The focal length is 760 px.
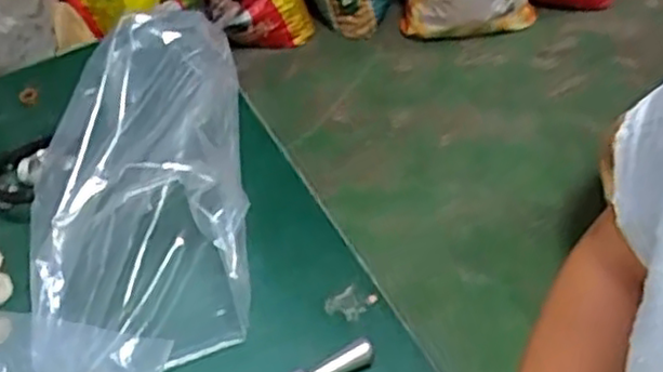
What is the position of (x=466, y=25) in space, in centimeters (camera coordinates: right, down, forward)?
(36.6, -43.6, 210.7)

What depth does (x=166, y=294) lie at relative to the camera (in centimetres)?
67.8

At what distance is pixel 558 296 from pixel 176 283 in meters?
0.361

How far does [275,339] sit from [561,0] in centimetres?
178.9

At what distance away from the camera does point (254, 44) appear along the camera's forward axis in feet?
6.918

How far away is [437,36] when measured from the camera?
2.136 meters

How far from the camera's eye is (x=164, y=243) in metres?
0.686

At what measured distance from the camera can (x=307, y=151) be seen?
180.0 centimetres

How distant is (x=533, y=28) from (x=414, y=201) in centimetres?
76.4

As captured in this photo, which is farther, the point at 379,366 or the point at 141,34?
the point at 141,34

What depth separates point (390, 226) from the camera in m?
1.627

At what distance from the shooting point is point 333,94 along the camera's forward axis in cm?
198.0

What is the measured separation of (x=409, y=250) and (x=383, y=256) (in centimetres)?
5.7

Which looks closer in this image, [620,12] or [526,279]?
[526,279]

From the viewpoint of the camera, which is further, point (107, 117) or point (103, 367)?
point (107, 117)

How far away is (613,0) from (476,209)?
3.007ft

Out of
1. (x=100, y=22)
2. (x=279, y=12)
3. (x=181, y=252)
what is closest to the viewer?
(x=181, y=252)

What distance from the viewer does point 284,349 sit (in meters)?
0.643

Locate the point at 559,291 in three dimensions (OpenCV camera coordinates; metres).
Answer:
(0.132, 0.061, 0.449)

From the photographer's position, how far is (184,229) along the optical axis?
2.301 ft

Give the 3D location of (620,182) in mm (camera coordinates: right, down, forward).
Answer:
(154, -2, 417)

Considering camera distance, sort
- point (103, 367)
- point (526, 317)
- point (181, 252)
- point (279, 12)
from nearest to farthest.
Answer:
point (103, 367)
point (181, 252)
point (526, 317)
point (279, 12)

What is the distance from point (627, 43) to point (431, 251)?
3.148 ft
